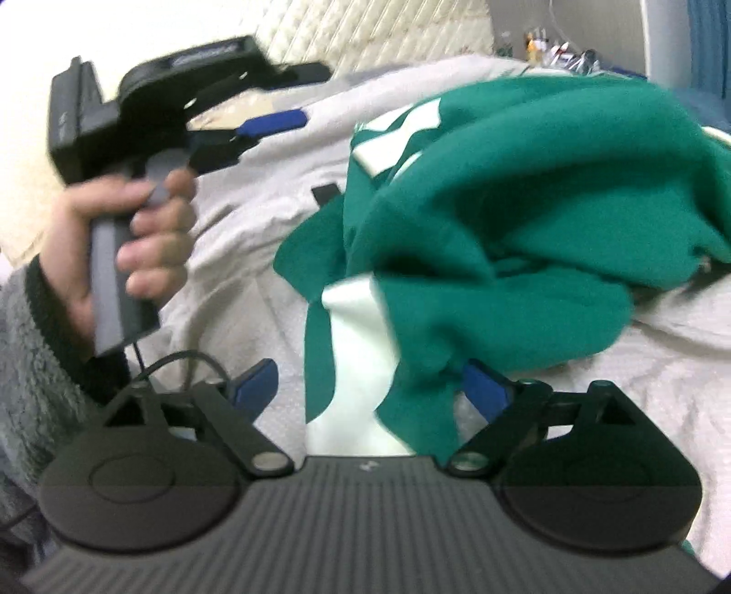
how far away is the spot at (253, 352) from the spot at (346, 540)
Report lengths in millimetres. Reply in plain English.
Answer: Taking depth into account, the spot at (346, 540) and the spot at (253, 352) are 257 millimetres apart.
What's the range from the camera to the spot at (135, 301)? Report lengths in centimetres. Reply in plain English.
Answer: Relative to the camera, the spot at (135, 301) sits at a depth of 15.2 centimetres.
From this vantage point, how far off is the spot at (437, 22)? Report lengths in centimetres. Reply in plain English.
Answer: The z-distance from the camera to the spot at (437, 22) is 80.8 centimetres.
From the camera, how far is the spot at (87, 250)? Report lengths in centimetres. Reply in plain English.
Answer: Along the camera's viewing axis, the spot at (87, 250) is 14.3 centimetres out.
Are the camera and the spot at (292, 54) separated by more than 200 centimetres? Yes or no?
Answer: No.
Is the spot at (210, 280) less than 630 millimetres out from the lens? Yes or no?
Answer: Yes.
